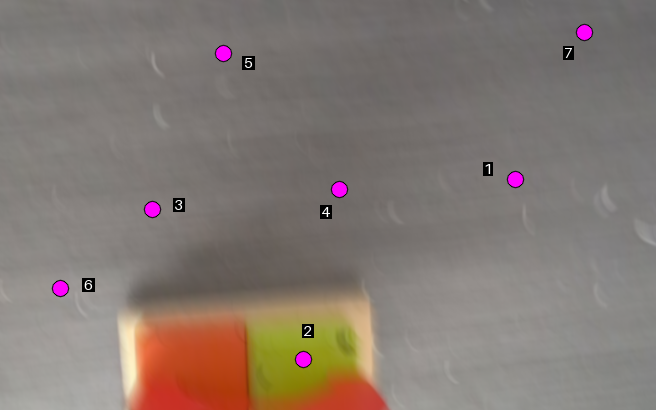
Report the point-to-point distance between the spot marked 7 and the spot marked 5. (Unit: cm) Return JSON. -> {"value_cm": 11.0}
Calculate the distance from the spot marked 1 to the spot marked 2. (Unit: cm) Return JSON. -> {"value_cm": 8.7}
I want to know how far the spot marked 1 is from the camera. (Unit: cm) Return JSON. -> {"value_cm": 18.3}
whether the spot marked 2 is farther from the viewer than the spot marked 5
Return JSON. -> {"value": false}
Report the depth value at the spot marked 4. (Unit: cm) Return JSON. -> {"value_cm": 17.5}
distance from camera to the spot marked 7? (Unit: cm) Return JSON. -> {"value_cm": 18.5}
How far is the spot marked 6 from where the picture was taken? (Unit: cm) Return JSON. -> {"value_cm": 16.3}
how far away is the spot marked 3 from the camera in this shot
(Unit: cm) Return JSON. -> {"value_cm": 16.6}
